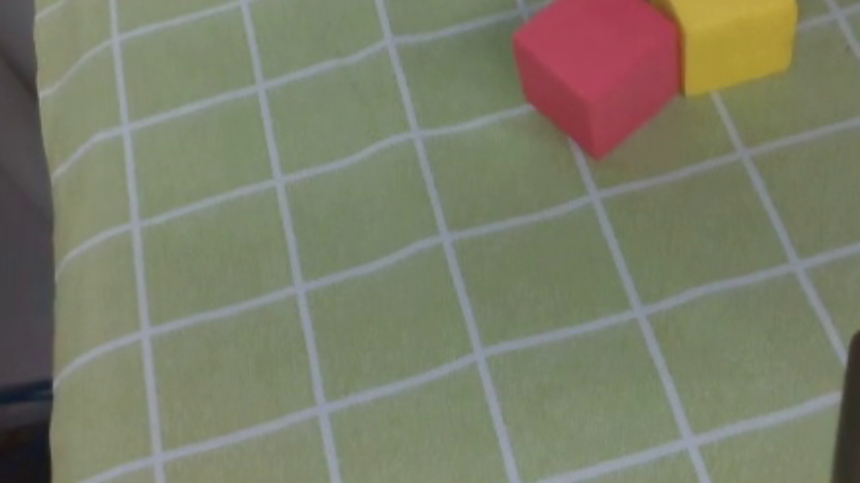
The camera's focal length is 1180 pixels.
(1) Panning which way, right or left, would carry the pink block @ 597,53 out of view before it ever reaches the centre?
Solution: left
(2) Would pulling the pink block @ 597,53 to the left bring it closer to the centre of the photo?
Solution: yes
